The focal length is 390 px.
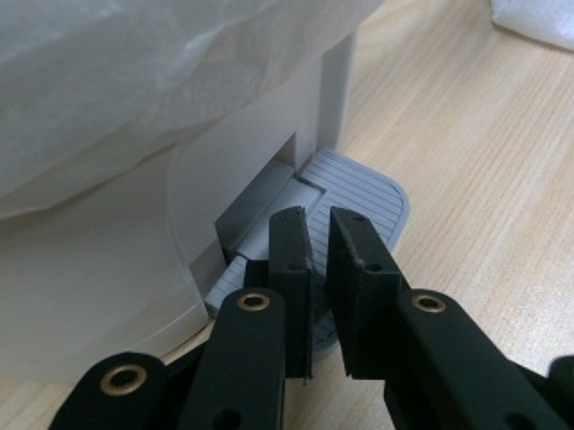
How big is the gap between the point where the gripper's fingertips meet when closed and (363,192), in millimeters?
21

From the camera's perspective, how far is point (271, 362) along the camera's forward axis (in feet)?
0.175

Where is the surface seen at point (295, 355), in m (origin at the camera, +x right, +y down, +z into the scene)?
(0.002, 0.028, 0.078)

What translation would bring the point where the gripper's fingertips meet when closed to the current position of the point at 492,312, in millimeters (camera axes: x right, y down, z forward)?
(53, 22, 3)

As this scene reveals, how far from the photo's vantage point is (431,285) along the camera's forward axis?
12.3cm

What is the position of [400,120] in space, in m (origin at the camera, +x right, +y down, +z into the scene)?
(0.050, -0.041, 0.171)

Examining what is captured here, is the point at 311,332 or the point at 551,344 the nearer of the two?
the point at 311,332

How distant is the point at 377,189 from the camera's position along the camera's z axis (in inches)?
4.64

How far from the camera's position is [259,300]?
0.069m

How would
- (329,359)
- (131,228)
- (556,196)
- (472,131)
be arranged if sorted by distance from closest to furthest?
(131,228) < (329,359) < (556,196) < (472,131)

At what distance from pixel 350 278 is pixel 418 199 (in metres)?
0.079

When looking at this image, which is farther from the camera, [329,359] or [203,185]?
[329,359]

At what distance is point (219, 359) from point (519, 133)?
161 millimetres

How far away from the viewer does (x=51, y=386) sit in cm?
10.9

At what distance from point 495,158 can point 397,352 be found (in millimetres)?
117

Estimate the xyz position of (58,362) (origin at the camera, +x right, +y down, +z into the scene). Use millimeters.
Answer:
(-49, 32, 83)

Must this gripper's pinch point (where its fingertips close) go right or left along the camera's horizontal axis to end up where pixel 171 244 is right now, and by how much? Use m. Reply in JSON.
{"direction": "left", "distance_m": 0.028}

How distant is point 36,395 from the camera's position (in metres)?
0.108

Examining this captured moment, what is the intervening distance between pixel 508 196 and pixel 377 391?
8.7 centimetres

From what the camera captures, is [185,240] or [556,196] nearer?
[185,240]

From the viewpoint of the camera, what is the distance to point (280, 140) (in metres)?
0.098

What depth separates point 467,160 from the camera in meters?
0.154

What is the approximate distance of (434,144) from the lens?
161 millimetres

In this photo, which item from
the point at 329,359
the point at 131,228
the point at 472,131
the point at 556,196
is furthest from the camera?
the point at 472,131

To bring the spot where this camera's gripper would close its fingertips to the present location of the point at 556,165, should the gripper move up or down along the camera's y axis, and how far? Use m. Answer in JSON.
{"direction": "up", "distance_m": 0.027}

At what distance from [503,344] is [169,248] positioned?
0.320 ft

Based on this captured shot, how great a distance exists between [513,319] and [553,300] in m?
0.015
